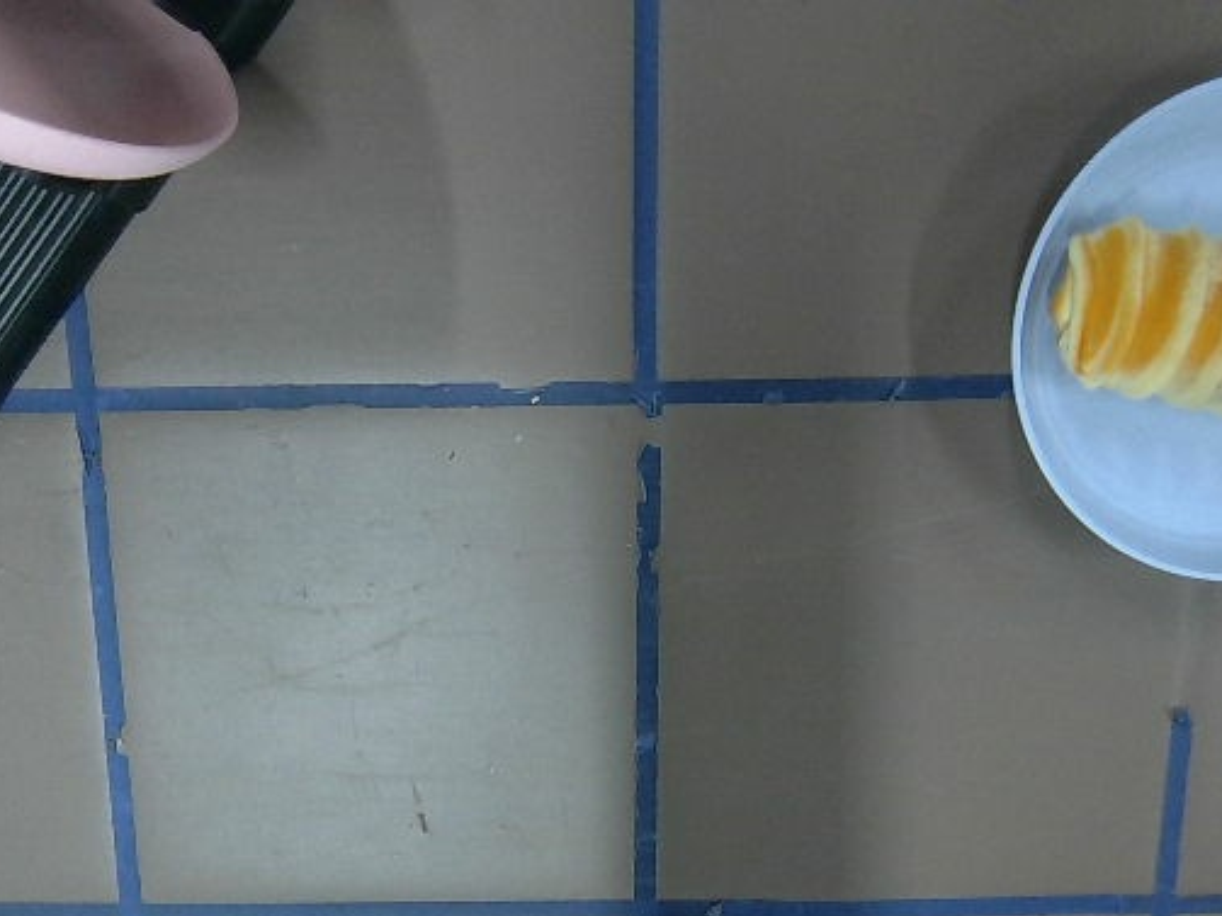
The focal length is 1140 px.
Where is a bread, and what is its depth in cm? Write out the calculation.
Position in the image: (1198, 317)
Edge pixels: (1171, 403), (1206, 234)
Size in the image = sqrt((1206 - 1171)^2 + (403 - 234)^2) = 173 px
Real size ≈ 6.7 cm
Distance from the camera = focal length * real size / size in the image = 1140 * 6.7 / 173 = 44.2 cm
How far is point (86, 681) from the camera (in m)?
0.517
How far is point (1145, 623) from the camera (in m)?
0.505
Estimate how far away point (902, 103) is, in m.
0.452
